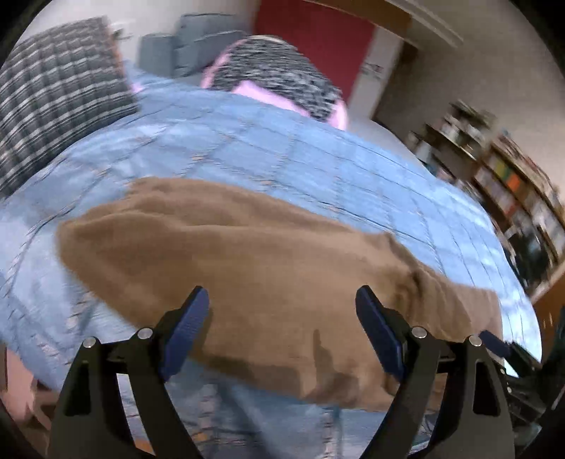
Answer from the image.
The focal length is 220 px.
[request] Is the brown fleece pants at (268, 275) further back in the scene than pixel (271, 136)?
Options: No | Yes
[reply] No
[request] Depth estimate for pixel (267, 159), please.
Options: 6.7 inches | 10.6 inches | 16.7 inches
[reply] 16.7 inches
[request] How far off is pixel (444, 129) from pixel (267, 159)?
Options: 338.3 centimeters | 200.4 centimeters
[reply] 338.3 centimeters
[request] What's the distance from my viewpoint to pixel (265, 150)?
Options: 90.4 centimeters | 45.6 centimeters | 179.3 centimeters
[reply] 45.6 centimeters
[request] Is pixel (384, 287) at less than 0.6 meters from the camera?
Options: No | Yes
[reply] Yes
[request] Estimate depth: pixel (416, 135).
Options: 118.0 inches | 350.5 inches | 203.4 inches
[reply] 118.0 inches
